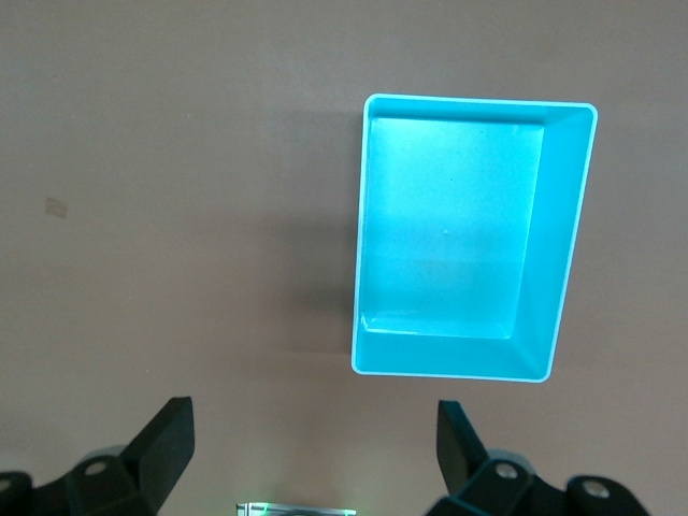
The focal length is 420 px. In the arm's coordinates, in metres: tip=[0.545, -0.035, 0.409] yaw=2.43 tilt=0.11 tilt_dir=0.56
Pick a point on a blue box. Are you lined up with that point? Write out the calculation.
Blue box: pixel (464, 239)
Where the gripper would land: (345, 237)
Error right in the image ≈ 0.162 m
Error up in the image ≈ -0.004 m
Image right, in the arm's axes = (cos(yaw), sin(yaw)) = (cos(2.43), sin(2.43)) = (-0.757, 0.653)
Image up, in the arm's axes = (-sin(yaw), cos(yaw)) = (-0.653, -0.757)
Move = error right × image right + error up × image up = 0.162 × (-0.757, 0.653) + (-0.004) × (-0.653, -0.757) = (-0.120, 0.109) m
New position = tip + move = (0.545, -0.035) + (-0.120, 0.109) = (0.425, 0.074) m
Length of the move = √((-0.120)² + 0.109²) = 0.162 m
Lined up (within 0.02 m)? 0.162 ≥ 0.02, so no
